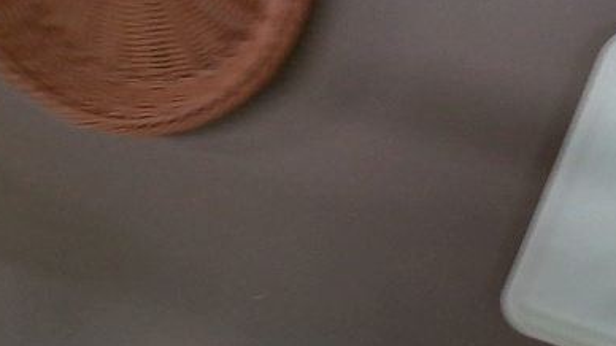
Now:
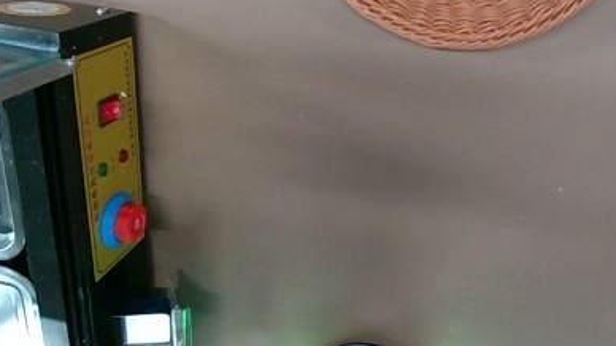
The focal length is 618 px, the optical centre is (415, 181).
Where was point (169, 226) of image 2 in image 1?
out of view
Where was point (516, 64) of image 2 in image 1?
[203, 154]
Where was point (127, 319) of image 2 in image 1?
out of view
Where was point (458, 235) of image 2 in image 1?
[155, 332]
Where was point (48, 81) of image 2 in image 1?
out of view
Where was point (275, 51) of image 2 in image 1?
out of view
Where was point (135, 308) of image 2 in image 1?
out of view
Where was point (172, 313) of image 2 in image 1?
out of view
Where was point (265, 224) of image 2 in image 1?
out of view
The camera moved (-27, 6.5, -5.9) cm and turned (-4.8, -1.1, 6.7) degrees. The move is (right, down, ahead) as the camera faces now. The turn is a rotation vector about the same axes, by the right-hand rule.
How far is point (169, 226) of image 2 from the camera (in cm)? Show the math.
In image 1: out of view, so can't triangulate
Estimated depth ≈ 71.4 cm
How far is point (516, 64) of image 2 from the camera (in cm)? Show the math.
In image 1: (203, 154)
Lens distortion: small
Corrected for the turn = (203, 154) rotated by (4.8, 1.1, -6.7) degrees = (210, 127)
Shift in x = 210 − 516 = -306 px
Pixels from centre = 210 − 415 = -205 px
Depth = (focal length × move right − pixels from centre × move ahead) / shift = (618 × (-27) − (-205) × (-5.9)) / (-306) = (-16686 − 1209.5) / (-306) = -17895.5 / (-306) = 58.5 cm
